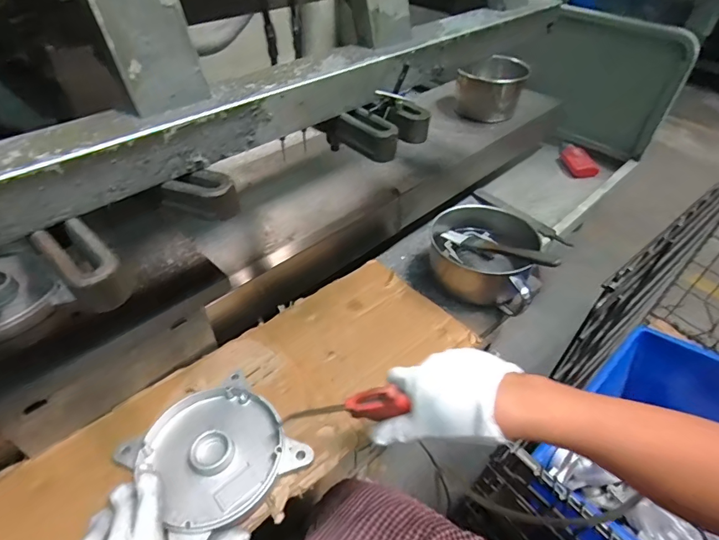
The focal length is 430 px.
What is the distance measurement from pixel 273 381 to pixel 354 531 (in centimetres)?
23.2

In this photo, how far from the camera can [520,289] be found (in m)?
0.528

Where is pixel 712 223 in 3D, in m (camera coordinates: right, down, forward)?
(0.958, -0.126, 1.160)

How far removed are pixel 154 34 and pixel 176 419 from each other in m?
0.358

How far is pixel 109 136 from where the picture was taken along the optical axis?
285 millimetres

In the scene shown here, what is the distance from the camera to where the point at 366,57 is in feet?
1.323

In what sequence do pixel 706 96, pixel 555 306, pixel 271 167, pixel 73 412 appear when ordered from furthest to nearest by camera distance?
1. pixel 706 96
2. pixel 555 306
3. pixel 271 167
4. pixel 73 412

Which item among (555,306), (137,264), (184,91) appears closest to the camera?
(184,91)

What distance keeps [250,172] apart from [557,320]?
1502 millimetres

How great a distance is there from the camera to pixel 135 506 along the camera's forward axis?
373 millimetres

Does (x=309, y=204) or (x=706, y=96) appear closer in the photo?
(x=309, y=204)

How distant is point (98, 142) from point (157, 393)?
30.8 centimetres

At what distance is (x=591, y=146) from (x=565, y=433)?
0.900 meters

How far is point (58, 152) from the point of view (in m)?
0.266

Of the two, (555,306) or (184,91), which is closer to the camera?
(184,91)

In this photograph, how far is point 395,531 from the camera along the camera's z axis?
1.737 feet

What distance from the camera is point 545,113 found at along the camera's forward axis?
915mm

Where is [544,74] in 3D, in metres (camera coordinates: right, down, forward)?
(0.465, -0.491, 1.072)

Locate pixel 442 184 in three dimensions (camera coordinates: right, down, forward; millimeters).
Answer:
(161, -165, 824)

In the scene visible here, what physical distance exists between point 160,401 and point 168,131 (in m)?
0.313

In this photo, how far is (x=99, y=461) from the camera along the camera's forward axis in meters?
0.429

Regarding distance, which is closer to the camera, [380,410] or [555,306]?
[380,410]

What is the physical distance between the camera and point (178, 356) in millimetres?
504
